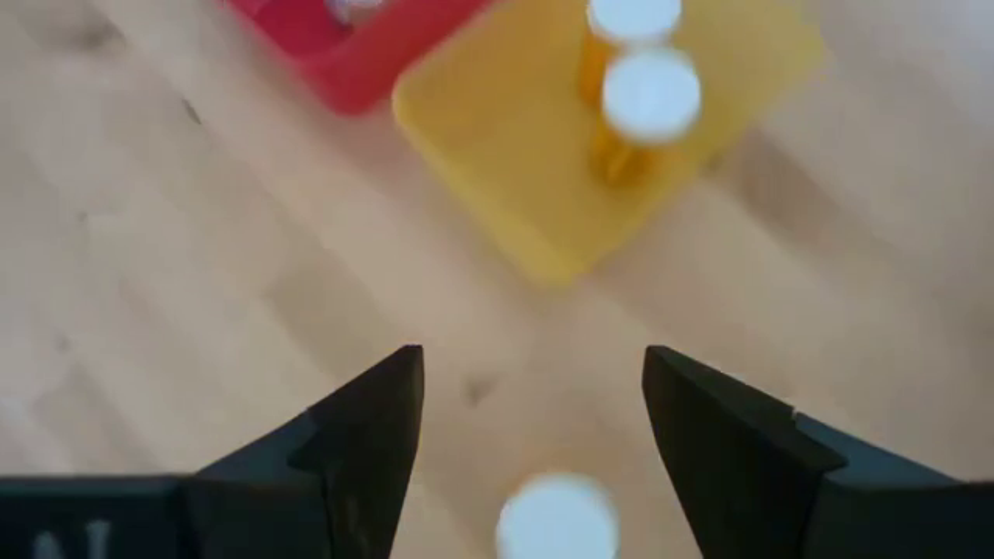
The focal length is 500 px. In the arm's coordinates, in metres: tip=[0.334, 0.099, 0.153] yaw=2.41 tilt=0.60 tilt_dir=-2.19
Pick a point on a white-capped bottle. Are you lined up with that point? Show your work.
White-capped bottle: at (555, 520)
Going straight down, the gripper lands at: (538, 386)
Gap right in the picture ≈ 0.005 m
Gap up in the picture ≈ -0.052 m
Picture right, in the arm's axes = (cos(yaw), sin(yaw)) = (cos(2.41), sin(2.41)) = (-0.744, 0.668)
Picture up, in the arm's axes = (-sin(yaw), cos(yaw)) = (-0.668, -0.744)
Move = gap right * picture right + gap up * picture up = 0.005 * (-0.744, 0.668) + (-0.052) * (-0.668, -0.744) = (0.031, 0.042) m
Target = tip + move = (0.334, 0.099) + (0.031, 0.042) = (0.365, 0.141) m
Length of the move = sqrt(0.031^2 + 0.042^2) = 0.052 m
Lined up (within 0.02 m)? 0.052 >= 0.02, so no
